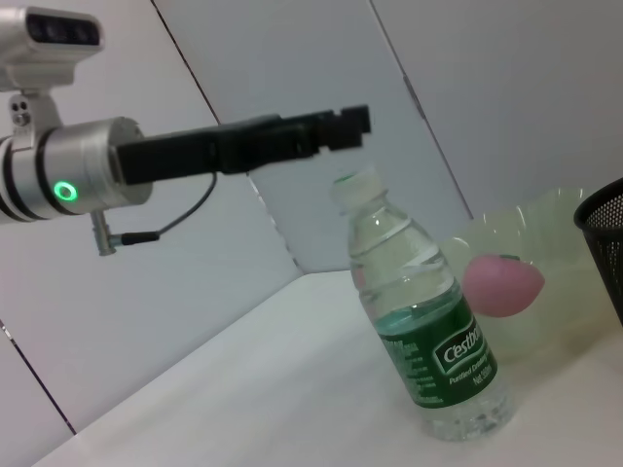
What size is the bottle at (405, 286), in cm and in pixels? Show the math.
True size ≈ 18.0 cm
Edge pixels: (349, 175), (481, 434)
Size in pixels = √((481 - 349)² + (434 - 175)²) = 291 px
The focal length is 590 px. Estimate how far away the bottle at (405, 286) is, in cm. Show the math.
Distance from the camera = focal length × true size / size in pixels = 590 × 18.0 / 291 = 36.5 cm
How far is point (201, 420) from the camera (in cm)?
61.5
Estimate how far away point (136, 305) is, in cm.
85.0
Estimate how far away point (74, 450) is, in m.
0.723
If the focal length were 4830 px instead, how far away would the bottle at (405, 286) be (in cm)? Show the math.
Distance from the camera = focal length × true size / size in pixels = 4830 × 18.0 / 291 = 298.8 cm
